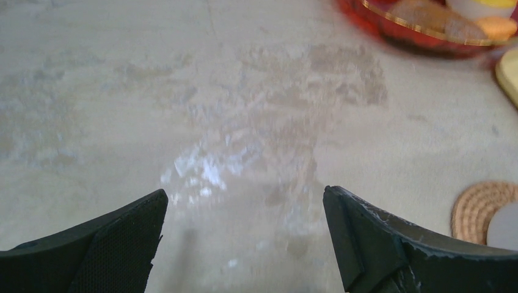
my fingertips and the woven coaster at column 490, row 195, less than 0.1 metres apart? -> No
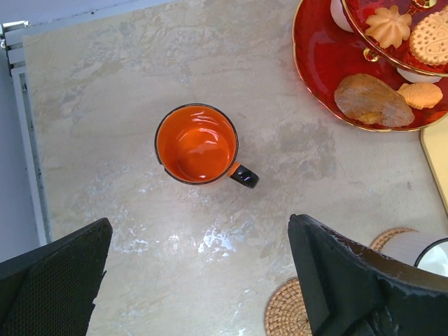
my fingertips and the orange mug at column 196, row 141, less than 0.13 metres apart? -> No
